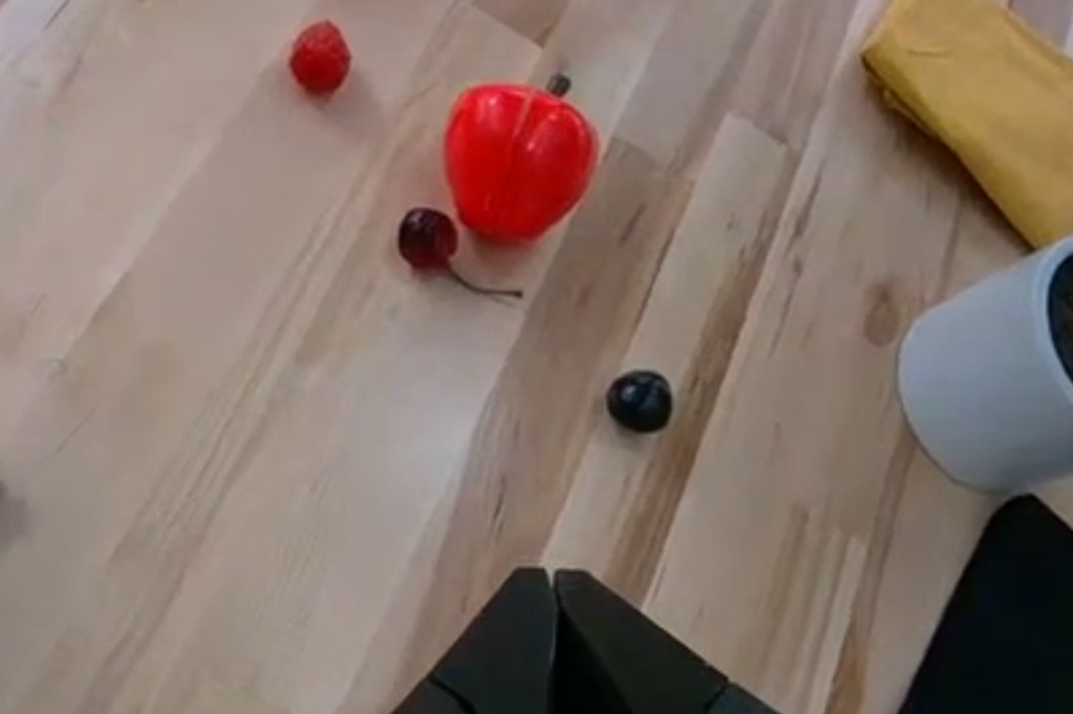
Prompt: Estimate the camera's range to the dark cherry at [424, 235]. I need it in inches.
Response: 12.7

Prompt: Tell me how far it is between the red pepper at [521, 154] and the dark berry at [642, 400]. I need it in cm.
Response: 10.1

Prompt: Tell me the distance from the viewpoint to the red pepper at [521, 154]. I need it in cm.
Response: 31.2

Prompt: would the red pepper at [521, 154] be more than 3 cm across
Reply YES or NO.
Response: YES

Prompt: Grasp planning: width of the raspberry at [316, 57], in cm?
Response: 2.5

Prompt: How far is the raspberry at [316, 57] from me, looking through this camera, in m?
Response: 0.329

